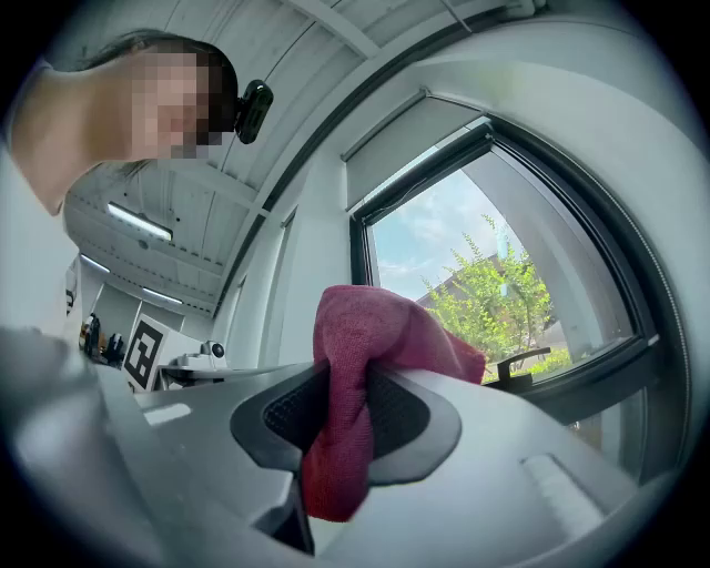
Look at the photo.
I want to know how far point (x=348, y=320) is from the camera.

Along the camera's viewing axis, point (x=348, y=320) is 105mm out.

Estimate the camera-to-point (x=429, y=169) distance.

The z-distance from the camera to point (x=429, y=169) is 559mm.

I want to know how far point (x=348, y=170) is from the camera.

Point (x=348, y=170) sits 1002mm from the camera.

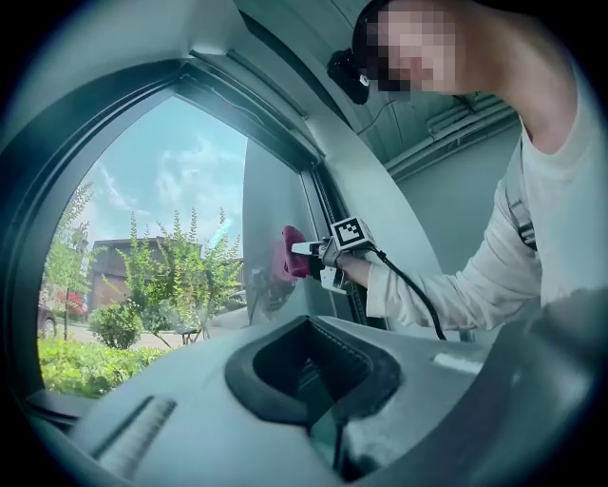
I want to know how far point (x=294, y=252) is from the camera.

Along the camera's viewing axis, point (x=294, y=252) is 361mm out.

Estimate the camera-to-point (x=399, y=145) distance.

The z-distance from the camera to point (x=399, y=145) is 1613mm.

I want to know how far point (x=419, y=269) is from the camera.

Point (x=419, y=269) sits 384mm from the camera.

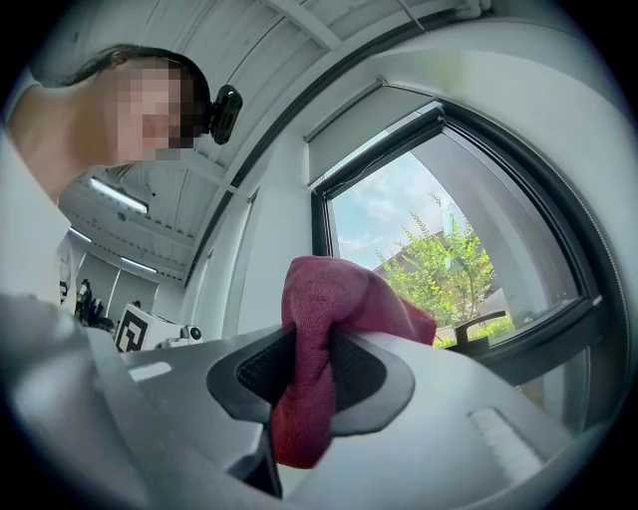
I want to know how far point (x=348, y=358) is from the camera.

Along the camera's viewing axis, point (x=348, y=358) is 79mm out.

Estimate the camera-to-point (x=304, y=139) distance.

The z-distance from the camera to point (x=304, y=139) is 1052mm.

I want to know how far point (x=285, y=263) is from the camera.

Point (x=285, y=263) sits 440mm from the camera.

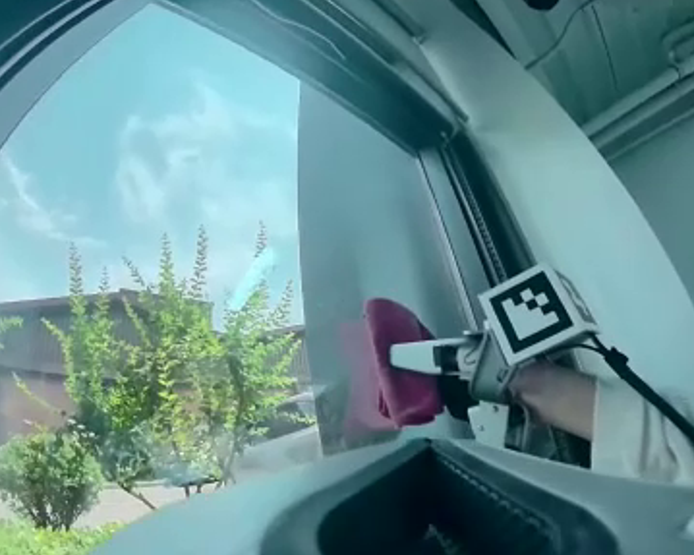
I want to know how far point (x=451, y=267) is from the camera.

Along the camera's viewing axis, point (x=451, y=267) is 578mm out.

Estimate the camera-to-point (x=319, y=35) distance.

The z-distance from the camera to point (x=319, y=35) is 432mm.

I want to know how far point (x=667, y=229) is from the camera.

Point (x=667, y=229) sits 1098mm from the camera.

